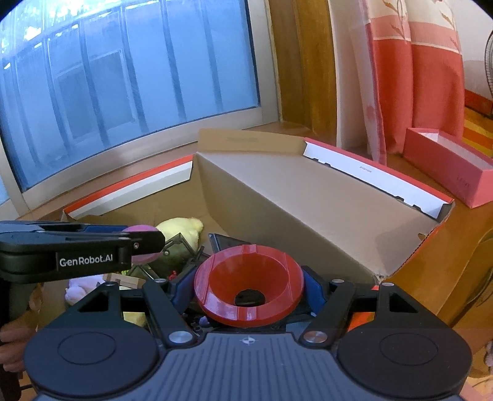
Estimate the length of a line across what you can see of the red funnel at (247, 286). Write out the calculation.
Real span ≈ 5.8 cm
Edge pixels: (194, 290), (303, 282)
Span in pixels = sqrt((303 - 194)^2 + (290 - 282)^2) = 109 px
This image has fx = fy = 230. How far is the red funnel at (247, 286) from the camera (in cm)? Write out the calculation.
Depth = focal length * real span / span in pixels = 230 * 5.8 / 109 = 12.2 cm
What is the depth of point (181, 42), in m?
0.40
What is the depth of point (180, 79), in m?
0.44
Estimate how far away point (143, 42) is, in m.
0.36
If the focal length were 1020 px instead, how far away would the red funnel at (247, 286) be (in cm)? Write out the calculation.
Depth = focal length * real span / span in pixels = 1020 * 5.8 / 109 = 54.3 cm
